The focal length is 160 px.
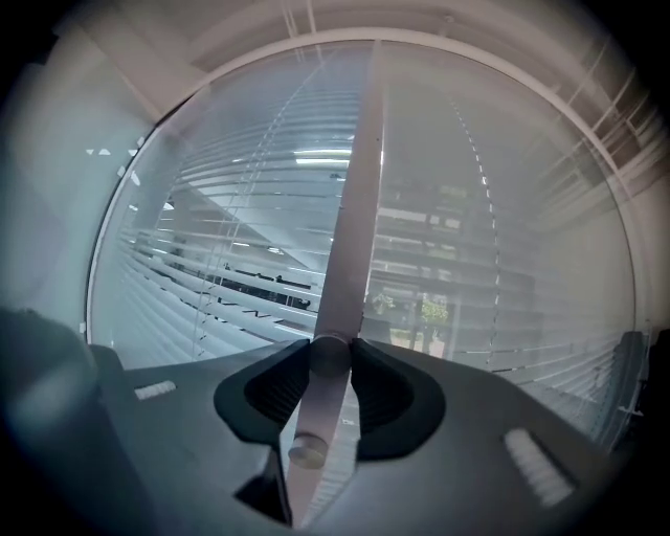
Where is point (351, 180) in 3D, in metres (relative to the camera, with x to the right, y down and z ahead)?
(0.015, -0.063, 0.116)

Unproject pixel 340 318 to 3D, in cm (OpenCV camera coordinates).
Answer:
(0.6, 3.9, 10.4)

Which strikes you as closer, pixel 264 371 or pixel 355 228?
pixel 264 371

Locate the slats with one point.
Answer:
(209, 263)

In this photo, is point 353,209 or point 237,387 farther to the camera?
point 353,209

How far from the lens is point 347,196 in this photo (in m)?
0.115

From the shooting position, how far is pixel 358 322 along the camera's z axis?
0.104 meters

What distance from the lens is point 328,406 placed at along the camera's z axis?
0.097 metres

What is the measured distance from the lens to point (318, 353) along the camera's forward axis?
3.88 inches

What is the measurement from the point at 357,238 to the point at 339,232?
0.043 feet

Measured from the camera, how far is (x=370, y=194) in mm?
114

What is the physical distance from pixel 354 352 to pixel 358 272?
0.176 feet

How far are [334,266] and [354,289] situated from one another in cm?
2.1

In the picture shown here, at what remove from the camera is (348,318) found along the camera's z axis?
104mm

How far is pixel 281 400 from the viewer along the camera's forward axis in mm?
68

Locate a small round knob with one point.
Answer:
(328,357)

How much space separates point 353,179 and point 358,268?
7.0 cm

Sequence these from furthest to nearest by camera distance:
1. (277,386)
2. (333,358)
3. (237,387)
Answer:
(333,358)
(277,386)
(237,387)

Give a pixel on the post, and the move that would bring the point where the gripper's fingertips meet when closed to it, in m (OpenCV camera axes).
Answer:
[356, 199], offset (0.025, -0.100, 0.007)

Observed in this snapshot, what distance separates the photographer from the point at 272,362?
6.7cm
